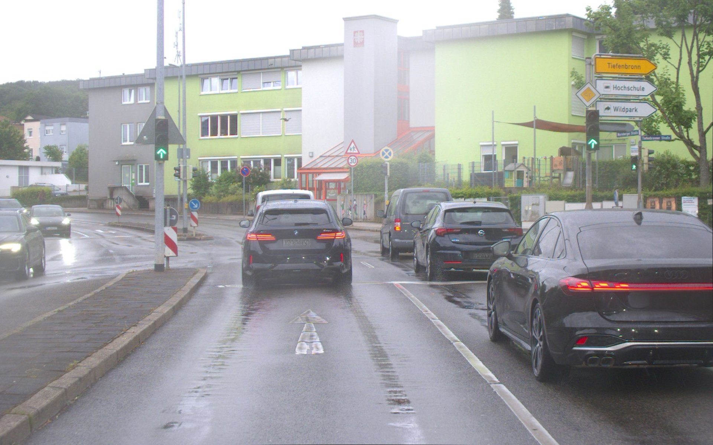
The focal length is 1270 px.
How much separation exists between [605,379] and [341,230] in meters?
11.6

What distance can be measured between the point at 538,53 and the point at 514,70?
1.79 meters

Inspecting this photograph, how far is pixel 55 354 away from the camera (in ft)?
36.7

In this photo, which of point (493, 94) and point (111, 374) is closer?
point (111, 374)

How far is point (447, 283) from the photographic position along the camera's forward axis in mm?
22254

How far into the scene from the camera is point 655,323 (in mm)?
9500

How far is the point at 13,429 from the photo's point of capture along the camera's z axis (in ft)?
25.0

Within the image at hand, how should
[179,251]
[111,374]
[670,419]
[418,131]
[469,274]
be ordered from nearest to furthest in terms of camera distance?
[670,419], [111,374], [469,274], [179,251], [418,131]

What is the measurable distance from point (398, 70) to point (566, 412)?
69.0 meters

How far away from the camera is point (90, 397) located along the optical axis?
374 inches

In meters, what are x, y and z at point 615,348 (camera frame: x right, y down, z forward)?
(1.96, 0.97, 9.52)

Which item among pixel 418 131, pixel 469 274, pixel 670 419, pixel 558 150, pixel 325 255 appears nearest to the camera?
pixel 670 419

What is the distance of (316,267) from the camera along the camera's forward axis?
20.9 meters

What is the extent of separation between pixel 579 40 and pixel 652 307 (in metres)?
62.7

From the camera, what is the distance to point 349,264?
20929 millimetres

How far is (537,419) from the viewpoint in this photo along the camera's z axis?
29.2ft

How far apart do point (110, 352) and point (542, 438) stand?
4.73m

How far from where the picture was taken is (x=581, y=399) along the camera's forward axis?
9.63 meters

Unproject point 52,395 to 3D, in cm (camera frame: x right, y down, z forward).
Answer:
(-211, 124, 889)

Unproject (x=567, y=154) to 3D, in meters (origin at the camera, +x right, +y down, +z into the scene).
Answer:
(11.88, -3.53, 70.94)

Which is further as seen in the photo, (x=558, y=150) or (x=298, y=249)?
(x=558, y=150)

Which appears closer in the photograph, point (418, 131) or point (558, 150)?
point (558, 150)

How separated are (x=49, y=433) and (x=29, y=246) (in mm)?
19091
